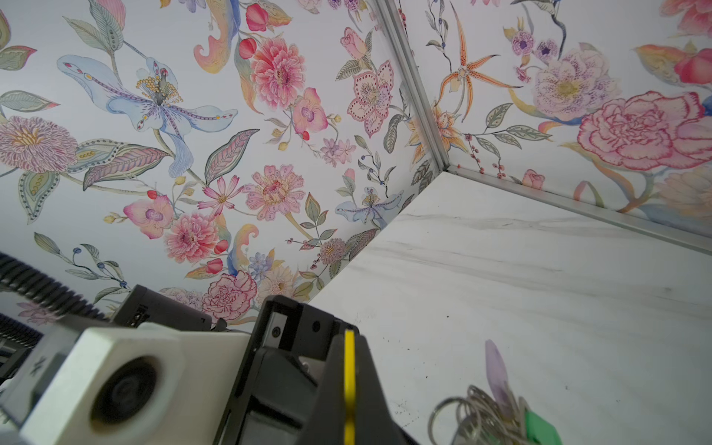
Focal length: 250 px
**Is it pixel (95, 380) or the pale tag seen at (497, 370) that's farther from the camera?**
pale tag seen at (497, 370)

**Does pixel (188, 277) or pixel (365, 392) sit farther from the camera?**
pixel (188, 277)

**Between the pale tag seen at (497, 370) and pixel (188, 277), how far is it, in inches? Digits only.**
26.5

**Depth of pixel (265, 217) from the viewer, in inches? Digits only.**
25.6

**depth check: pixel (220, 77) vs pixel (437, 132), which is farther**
pixel (437, 132)

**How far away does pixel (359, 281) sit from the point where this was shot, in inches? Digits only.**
26.7

